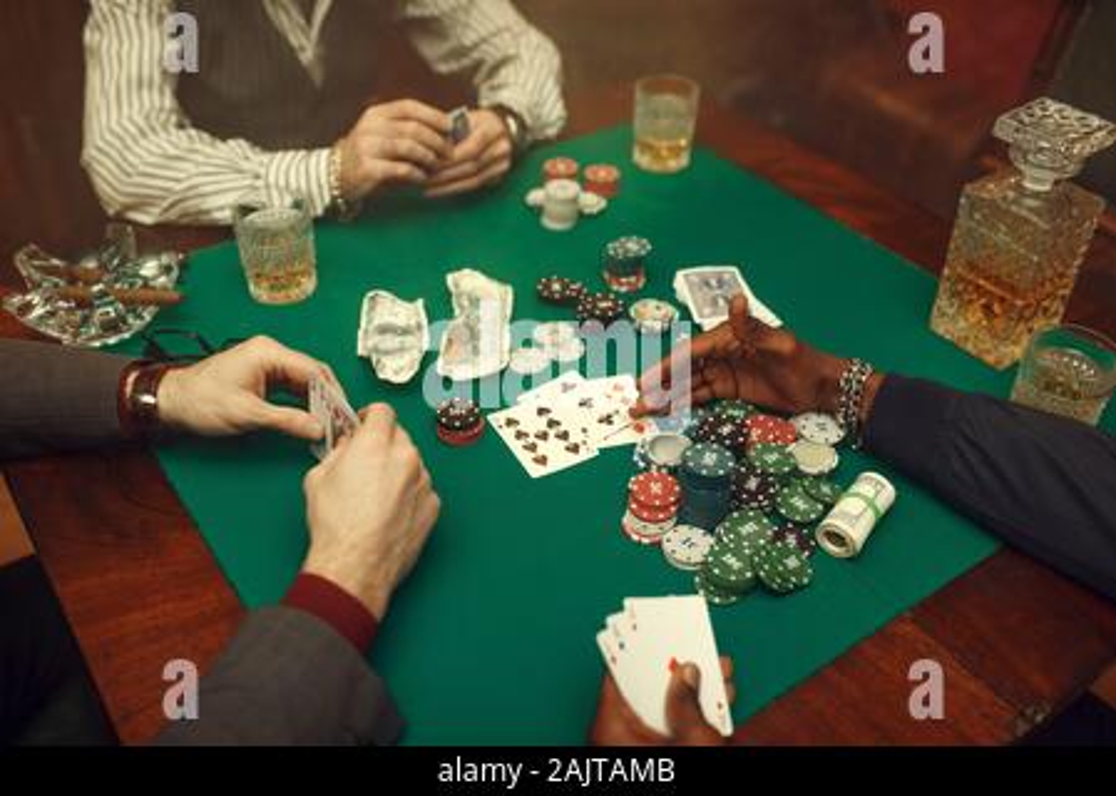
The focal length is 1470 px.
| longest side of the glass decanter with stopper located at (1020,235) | 21.2 cm |
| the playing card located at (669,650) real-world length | 10.2 cm |
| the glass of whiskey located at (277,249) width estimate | 8.5 cm |
